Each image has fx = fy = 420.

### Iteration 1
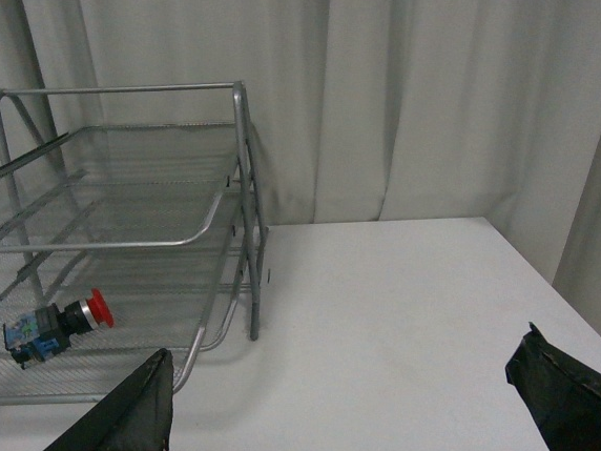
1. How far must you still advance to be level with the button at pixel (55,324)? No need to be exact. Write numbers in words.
Eight inches

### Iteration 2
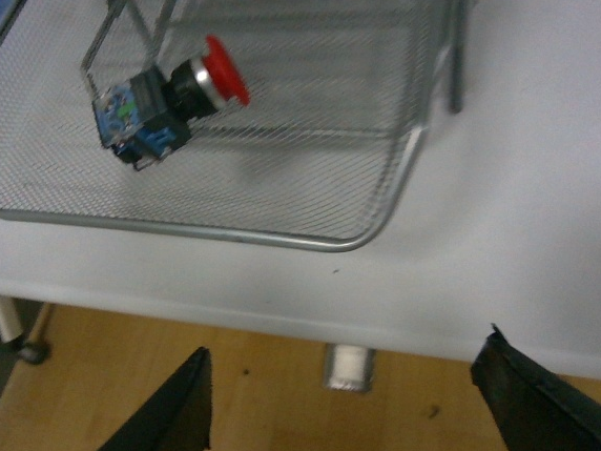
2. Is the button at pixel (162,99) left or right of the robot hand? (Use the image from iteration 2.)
Left
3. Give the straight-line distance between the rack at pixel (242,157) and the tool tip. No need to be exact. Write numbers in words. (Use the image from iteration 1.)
Sixteen inches
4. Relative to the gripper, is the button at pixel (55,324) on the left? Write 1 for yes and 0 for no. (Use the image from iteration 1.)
1
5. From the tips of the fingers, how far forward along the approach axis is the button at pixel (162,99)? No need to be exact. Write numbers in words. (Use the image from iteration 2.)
Six inches
